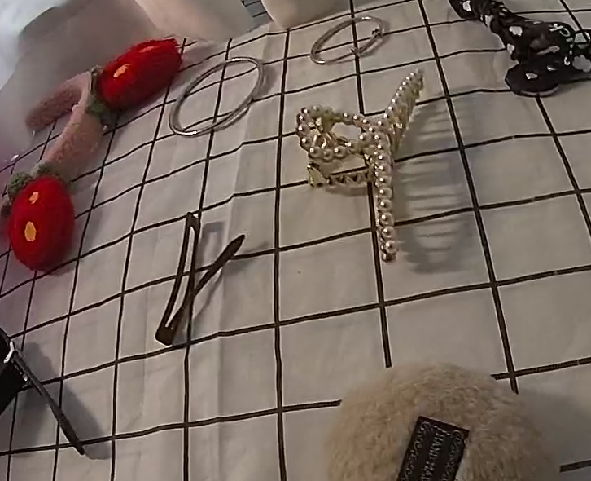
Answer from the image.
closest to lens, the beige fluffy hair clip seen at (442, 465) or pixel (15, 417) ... The beige fluffy hair clip seen at (442, 465).
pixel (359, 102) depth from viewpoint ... 28 cm.
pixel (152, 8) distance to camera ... 36 cm.
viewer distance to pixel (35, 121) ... 44 cm.
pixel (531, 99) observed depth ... 24 cm.
